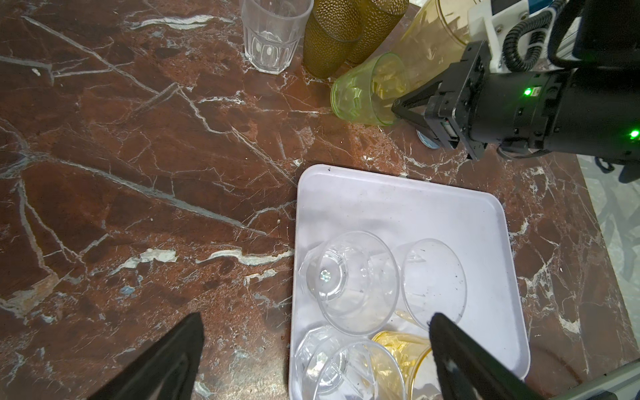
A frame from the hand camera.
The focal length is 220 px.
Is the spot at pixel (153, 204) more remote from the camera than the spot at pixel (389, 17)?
No
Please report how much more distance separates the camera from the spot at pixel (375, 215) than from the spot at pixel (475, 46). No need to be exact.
Approximately 0.13 m
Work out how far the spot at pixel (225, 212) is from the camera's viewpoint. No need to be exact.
Approximately 0.26 m
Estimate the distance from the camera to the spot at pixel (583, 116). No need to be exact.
Approximately 0.15 m
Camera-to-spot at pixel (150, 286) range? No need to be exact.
Approximately 0.22 m
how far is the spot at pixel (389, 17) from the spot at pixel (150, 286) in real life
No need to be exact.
Approximately 0.40 m
